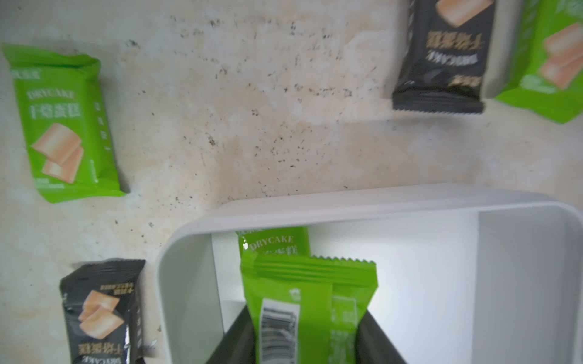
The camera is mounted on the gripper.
How far does the point at (255, 332) lie from the point of view of this shot in millimeters? Number only.
69
Depth to the point at (116, 131), please. Measure in millimeters. Number only.
117
how far away is the point at (159, 134) from the camera in this shot
Measure in millimeters. Number only.
115
Tell me which of the point at (114, 239) and the point at (330, 108) is more distant from the lens.
point at (114, 239)
How much distance separates the camera from the point at (340, 126) in millimeters? Number only.
107
What's the distance to the point at (465, 40) from the camera position in millimeters? Number only.
94
Based on this photo, what's the distance between the point at (159, 134) and the point at (340, 126) in millimeters? Number only.
101
Please give distance of the point at (465, 40) from the point at (330, 108). Measure in millimeters. Number only.
67
